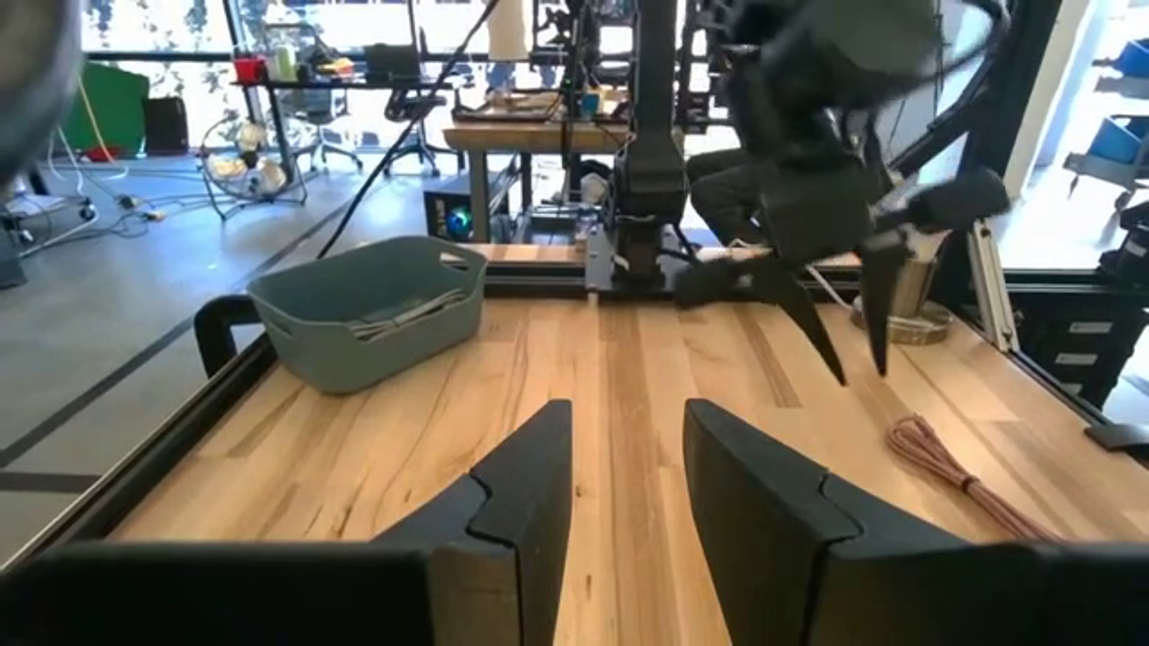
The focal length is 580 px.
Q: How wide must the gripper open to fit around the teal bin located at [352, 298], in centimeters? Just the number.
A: 20.1
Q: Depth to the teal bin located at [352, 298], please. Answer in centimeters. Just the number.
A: 62.6
